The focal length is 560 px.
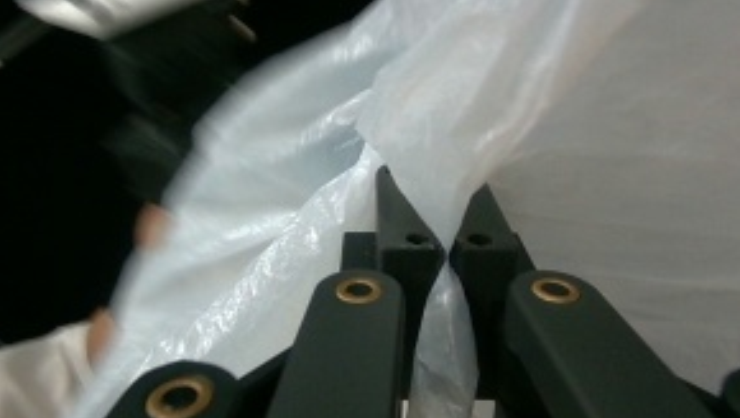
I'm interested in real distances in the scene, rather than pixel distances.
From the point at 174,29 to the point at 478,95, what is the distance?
169 millimetres

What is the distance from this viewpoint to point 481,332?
8.5 cm

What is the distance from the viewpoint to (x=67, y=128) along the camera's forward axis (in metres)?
1.134

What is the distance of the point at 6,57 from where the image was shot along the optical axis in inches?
39.71

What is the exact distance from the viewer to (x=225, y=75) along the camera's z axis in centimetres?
25.7

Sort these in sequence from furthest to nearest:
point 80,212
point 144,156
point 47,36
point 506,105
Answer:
point 80,212 → point 47,36 → point 144,156 → point 506,105

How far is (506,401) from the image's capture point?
7.7 cm

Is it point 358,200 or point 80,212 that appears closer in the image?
point 358,200

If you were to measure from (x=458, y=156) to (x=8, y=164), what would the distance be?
1280mm

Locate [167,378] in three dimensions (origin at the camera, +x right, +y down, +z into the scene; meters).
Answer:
(-0.022, 0.018, 0.060)

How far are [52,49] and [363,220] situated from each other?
114.1cm

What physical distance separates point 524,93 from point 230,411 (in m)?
0.086

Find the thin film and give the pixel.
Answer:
(442, 207)

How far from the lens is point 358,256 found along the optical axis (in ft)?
0.304

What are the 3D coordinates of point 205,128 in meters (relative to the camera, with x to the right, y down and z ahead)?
(-0.072, -0.035, 0.239)

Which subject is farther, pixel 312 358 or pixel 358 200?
pixel 358 200

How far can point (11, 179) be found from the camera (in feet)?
3.772

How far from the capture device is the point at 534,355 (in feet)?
0.216
